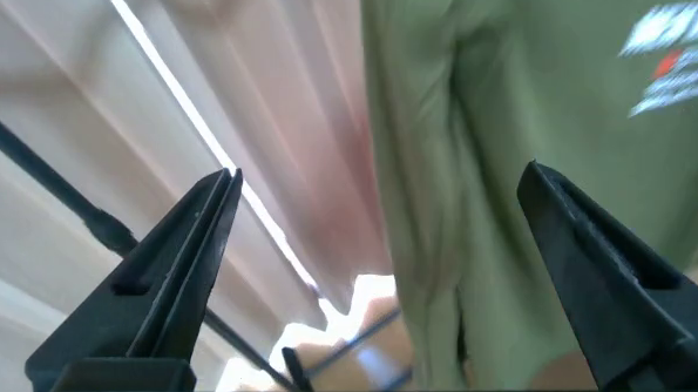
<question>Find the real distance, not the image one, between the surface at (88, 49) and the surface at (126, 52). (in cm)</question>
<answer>4.7</answer>
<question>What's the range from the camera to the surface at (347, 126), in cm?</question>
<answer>74.9</answer>
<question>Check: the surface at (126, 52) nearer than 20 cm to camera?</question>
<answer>nope</answer>
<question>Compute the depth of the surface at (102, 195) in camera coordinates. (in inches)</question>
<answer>23.9</answer>
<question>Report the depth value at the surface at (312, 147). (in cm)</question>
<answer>75.0</answer>
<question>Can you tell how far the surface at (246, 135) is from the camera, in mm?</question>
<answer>642</answer>
